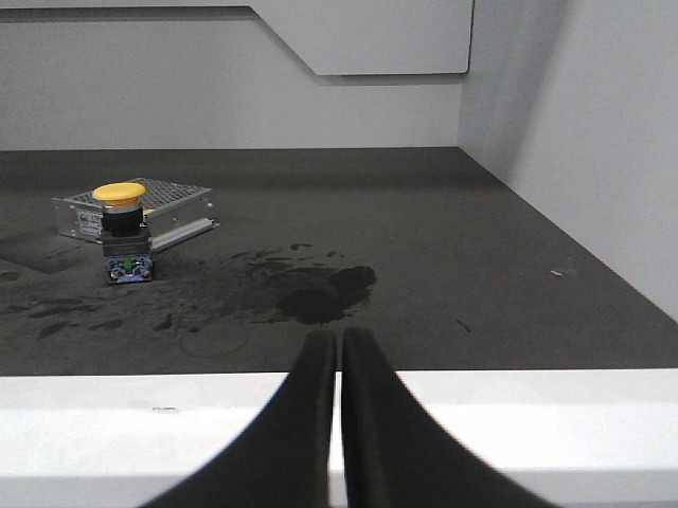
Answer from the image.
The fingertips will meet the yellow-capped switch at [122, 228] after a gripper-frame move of 17 centimeters left, 7 centimeters down and 29 centimeters forward.
